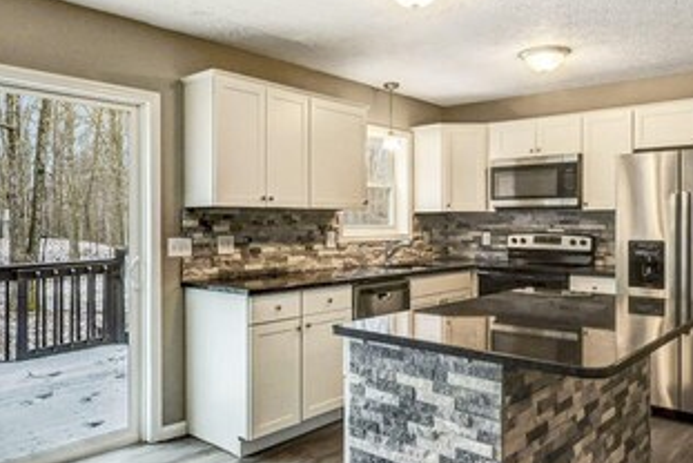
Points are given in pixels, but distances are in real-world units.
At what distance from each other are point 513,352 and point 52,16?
286cm

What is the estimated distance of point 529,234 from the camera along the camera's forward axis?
5.38 metres

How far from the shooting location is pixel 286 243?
4.52 m

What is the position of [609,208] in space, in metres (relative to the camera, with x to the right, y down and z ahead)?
(2.05, -0.18, 4.86)

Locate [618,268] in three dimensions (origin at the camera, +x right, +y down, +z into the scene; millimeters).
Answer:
(1883, 251, 4334)

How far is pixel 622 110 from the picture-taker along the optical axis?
4.70m

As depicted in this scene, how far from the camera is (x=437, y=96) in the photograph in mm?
5668

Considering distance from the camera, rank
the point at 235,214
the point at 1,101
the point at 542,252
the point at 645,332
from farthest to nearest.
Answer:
1. the point at 542,252
2. the point at 235,214
3. the point at 1,101
4. the point at 645,332

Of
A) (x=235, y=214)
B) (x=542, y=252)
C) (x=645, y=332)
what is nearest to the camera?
(x=645, y=332)

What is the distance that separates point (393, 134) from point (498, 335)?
3.69 meters

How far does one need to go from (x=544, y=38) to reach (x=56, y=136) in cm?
300

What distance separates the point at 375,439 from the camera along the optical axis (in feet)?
7.27

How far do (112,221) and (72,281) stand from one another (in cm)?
116

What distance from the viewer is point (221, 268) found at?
4063 millimetres

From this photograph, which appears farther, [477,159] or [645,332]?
[477,159]

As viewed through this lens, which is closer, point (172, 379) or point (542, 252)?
point (172, 379)

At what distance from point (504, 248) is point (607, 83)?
5.40 feet

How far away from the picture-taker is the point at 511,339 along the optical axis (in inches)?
76.4

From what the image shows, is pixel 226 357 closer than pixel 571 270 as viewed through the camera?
Yes

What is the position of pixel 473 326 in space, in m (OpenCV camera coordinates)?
(0.45, 0.33, 2.21)

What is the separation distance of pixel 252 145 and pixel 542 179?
8.21 feet

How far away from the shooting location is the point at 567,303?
2.72 metres

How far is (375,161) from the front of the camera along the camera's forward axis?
551 centimetres
